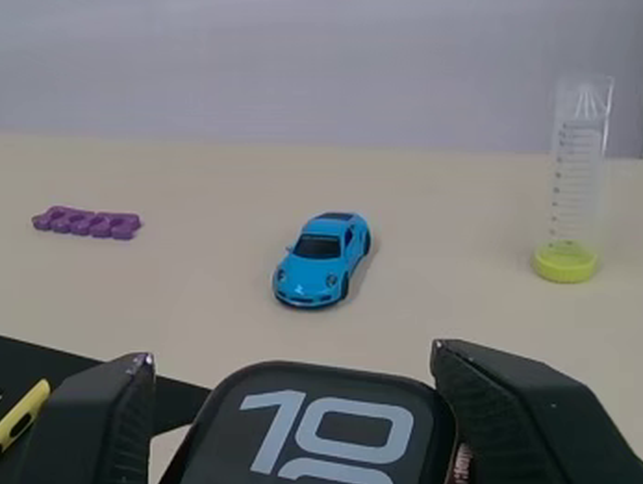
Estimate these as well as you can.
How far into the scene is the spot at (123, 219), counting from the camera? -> 22.3in
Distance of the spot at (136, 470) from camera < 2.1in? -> no
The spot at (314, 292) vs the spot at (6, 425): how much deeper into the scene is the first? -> 13.1in
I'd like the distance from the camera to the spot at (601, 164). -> 17.6in
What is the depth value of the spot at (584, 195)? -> 17.7in
